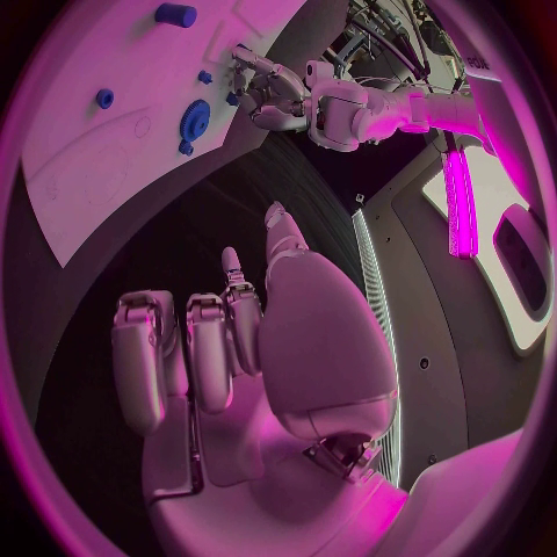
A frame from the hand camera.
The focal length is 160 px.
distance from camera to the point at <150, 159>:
154mm.
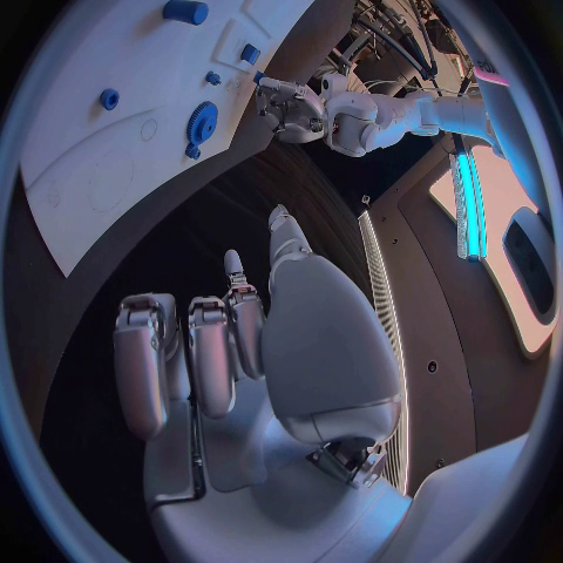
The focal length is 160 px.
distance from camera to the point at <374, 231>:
2046mm.
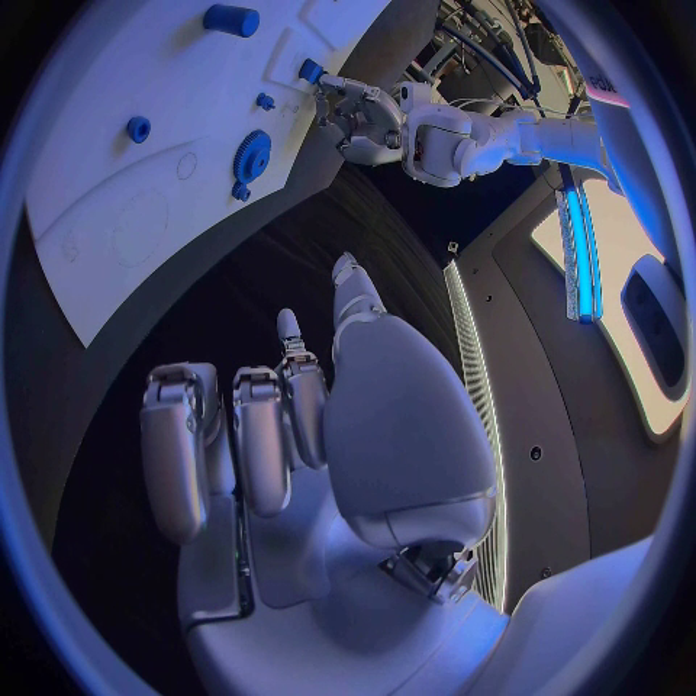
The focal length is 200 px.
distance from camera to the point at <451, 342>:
1592mm.
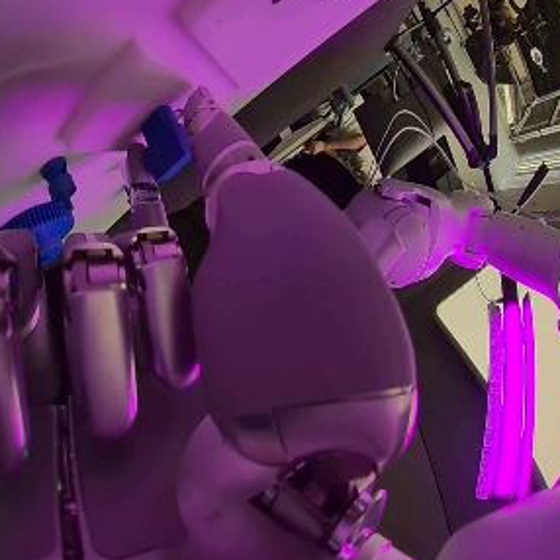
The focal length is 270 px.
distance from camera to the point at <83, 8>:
38mm.
